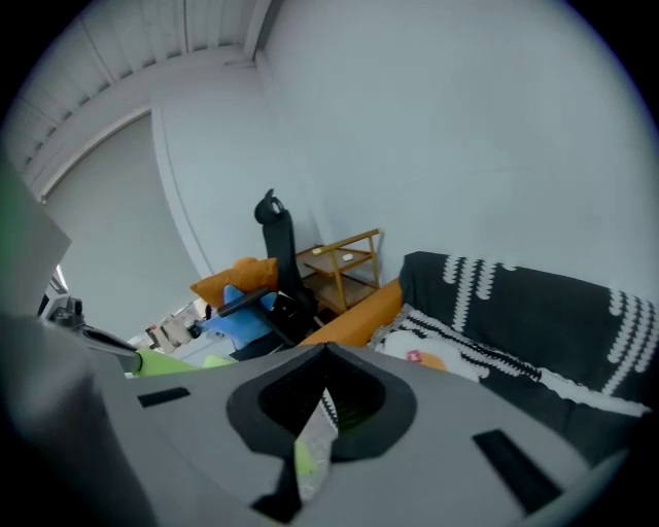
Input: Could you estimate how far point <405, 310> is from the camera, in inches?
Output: I'd estimate 25.0 in.
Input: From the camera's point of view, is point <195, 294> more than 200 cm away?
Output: No
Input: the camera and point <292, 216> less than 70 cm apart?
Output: No
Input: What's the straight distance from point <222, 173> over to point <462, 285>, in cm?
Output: The distance is about 151.0 cm.
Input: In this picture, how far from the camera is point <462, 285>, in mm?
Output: Somewhere near 445 mm.
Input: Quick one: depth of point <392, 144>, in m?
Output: That's 0.497 m.
